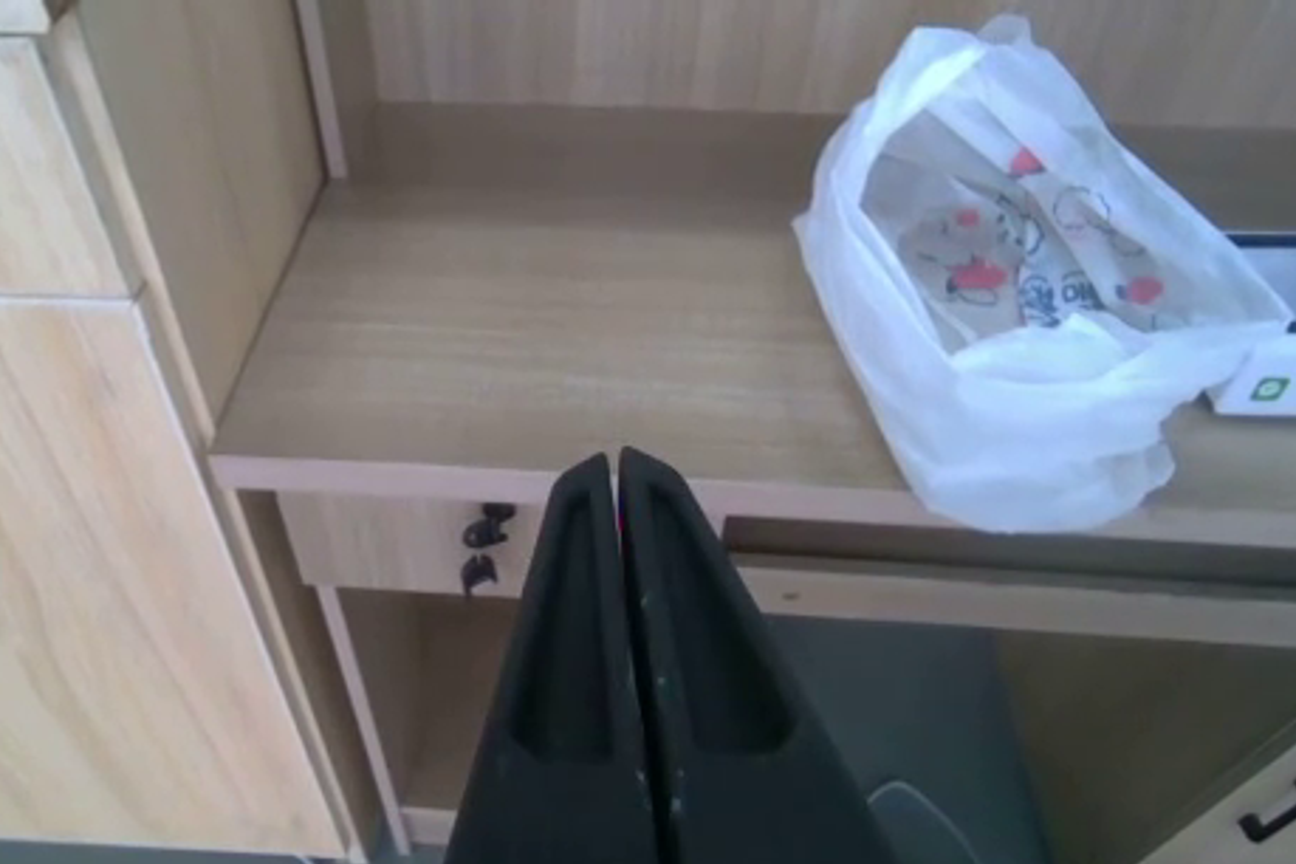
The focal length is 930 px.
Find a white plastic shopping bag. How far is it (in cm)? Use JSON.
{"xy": [1040, 297], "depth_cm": 66.2}
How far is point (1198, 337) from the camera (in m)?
0.509
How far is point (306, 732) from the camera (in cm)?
79.7
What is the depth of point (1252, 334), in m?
0.515
